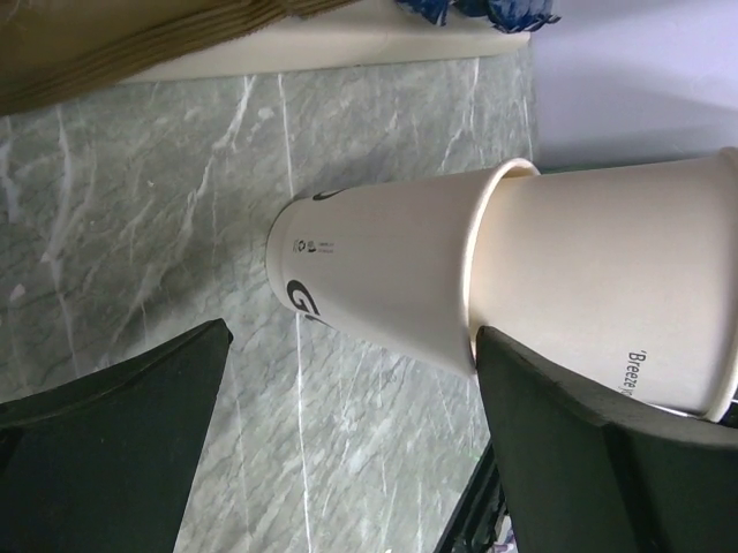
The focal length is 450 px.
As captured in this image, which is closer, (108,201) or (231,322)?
(108,201)

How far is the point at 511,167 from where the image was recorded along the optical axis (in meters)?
0.158

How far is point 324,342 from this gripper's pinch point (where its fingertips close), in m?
0.108

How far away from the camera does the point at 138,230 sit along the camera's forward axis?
164 mm

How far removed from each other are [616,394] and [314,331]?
0.175m

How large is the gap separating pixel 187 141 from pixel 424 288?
0.110 metres

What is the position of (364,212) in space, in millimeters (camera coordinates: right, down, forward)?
(-1, -25, 172)

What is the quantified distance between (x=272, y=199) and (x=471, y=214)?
0.358 feet

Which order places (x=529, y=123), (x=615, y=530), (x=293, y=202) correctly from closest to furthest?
(x=615, y=530)
(x=293, y=202)
(x=529, y=123)

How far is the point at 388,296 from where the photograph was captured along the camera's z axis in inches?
6.19

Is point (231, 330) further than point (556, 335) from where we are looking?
Yes

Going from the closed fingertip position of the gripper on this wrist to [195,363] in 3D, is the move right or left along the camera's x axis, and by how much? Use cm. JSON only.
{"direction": "left", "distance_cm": 4.1}

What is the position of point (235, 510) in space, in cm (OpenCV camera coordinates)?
(-6.3, 11.0, 21.3)

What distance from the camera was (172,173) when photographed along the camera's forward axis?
172mm

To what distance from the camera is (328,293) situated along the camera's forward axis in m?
0.182

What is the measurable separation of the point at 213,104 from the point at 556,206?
138 millimetres

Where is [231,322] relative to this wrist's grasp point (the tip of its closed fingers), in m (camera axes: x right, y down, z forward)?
(-0.055, 0.001, 0.052)

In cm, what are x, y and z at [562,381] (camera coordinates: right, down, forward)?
(4.1, 2.1, 9.4)

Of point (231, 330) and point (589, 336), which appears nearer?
point (589, 336)

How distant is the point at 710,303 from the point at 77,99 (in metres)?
0.194

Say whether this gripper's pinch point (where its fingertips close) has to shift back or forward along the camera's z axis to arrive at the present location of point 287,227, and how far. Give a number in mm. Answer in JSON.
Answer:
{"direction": "forward", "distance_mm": 55}

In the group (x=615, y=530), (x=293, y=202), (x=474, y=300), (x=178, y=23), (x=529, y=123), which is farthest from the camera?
(x=529, y=123)

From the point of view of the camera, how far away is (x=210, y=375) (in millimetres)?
134

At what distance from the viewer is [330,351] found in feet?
0.849

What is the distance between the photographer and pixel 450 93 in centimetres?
34.6

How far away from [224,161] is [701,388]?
0.184 meters

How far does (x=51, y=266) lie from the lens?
0.468 ft
